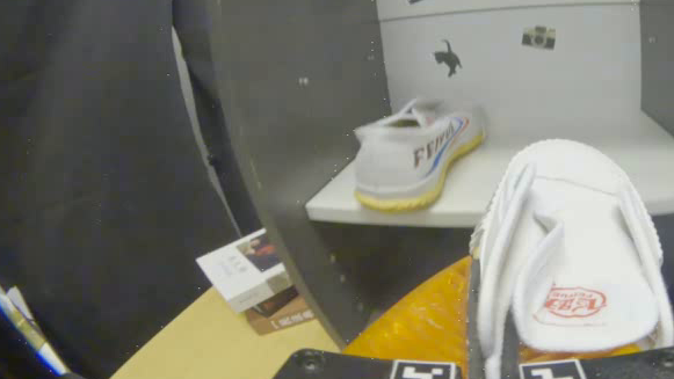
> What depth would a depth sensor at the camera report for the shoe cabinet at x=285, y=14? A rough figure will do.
I'd estimate 30 centimetres.
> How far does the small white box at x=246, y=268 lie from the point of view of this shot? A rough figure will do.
Approximately 62 centimetres.
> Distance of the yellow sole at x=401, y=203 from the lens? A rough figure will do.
27 centimetres from the camera.
